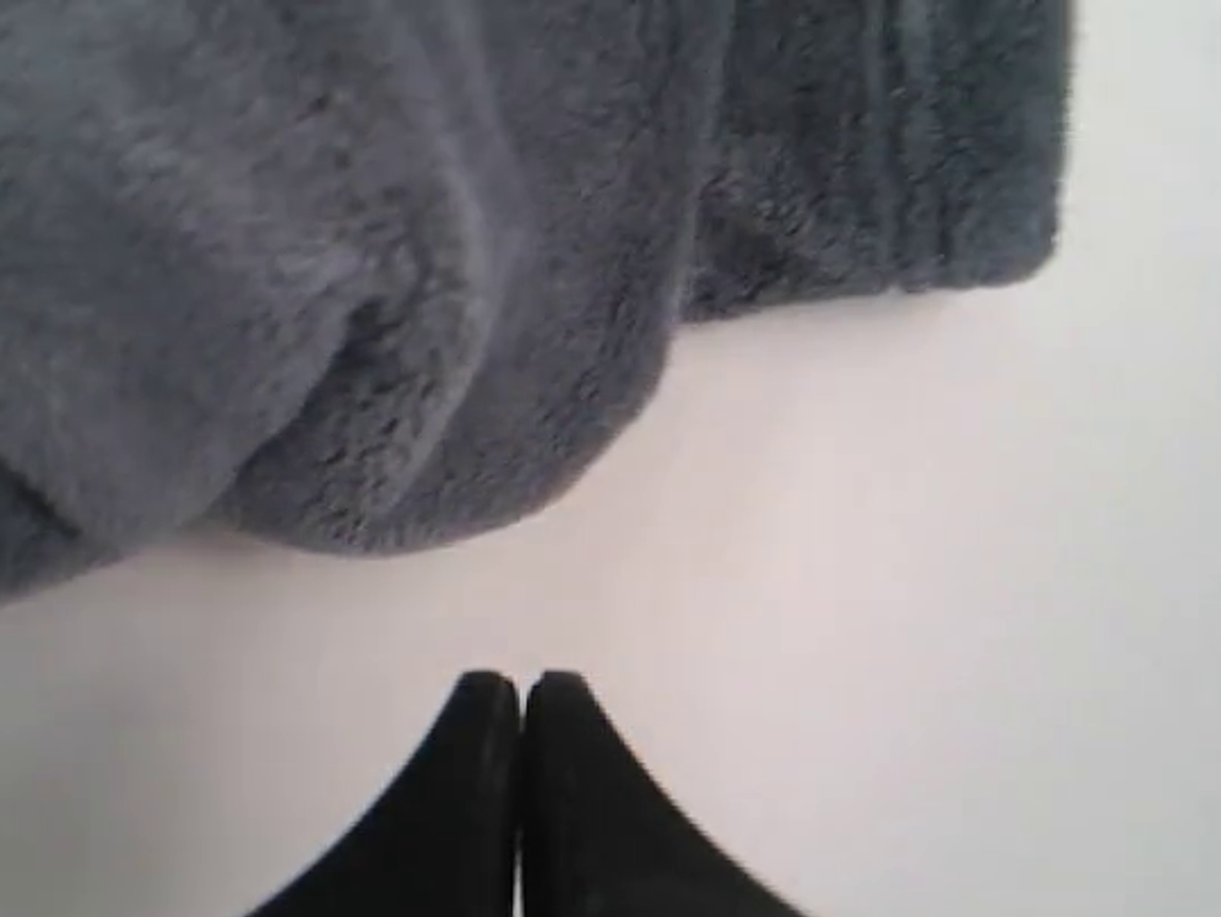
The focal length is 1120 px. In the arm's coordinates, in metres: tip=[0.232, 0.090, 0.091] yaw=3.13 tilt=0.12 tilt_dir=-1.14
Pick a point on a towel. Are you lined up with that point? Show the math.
Towel: pixel (323, 273)
Where the gripper would land: (532, 547)
Error right in the picture ≈ -0.023 m
Error up in the picture ≈ 0.056 m
Picture right, in the arm's axes = (cos(yaw), sin(yaw)) = (cos(3.13), sin(3.13)) = (-1.000, 0.012)
Picture up, in the arm's axes = (-sin(yaw), cos(yaw)) = (-0.012, -1.000)
Move = error right · picture right + error up · picture up = -0.023 · (-1.000, 0.012) + 0.056 · (-0.012, -1.000) = (0.022, -0.056) m
Goal = tip + move = (0.232, 0.090) + (0.022, -0.056) = (0.254, 0.034) m
Length of the move = √(0.022² + (-0.056)²) = 0.060 m
Lined up (within 0.02 m)? 0.060 ≥ 0.02, so no
